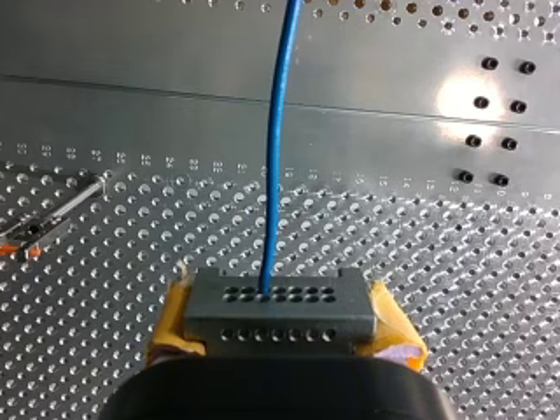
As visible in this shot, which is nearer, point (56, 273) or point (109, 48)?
point (109, 48)

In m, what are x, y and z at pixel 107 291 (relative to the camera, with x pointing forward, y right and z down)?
(0.467, -0.154, 0.073)

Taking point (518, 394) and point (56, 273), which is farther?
point (518, 394)

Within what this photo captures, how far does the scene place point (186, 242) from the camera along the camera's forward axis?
0.46 m

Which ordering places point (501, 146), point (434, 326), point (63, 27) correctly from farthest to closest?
point (434, 326) → point (501, 146) → point (63, 27)

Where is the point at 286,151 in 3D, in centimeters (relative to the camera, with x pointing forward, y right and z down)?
(43.6, 0.5, -4.8)

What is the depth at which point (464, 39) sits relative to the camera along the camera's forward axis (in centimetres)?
41.5

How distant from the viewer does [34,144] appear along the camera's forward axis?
0.43 m

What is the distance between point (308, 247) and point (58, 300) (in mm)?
230

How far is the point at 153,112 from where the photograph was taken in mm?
425

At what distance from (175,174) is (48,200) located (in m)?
0.11

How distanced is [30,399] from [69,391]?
3.9cm

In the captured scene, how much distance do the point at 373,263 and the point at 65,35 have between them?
1.023 feet

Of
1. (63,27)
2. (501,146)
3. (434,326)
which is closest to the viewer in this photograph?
(63,27)

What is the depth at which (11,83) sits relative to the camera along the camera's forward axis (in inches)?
16.39

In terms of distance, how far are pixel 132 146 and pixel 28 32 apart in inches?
4.44

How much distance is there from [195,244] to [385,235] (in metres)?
0.17

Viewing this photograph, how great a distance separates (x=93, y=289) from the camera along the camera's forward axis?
46.6 centimetres

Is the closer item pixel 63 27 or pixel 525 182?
pixel 63 27

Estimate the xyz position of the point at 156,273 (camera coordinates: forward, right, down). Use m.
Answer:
(0.463, -0.109, 0.057)

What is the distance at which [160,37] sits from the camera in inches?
16.14

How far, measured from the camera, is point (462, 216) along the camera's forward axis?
0.46 metres

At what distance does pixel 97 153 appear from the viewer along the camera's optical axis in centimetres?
43.3
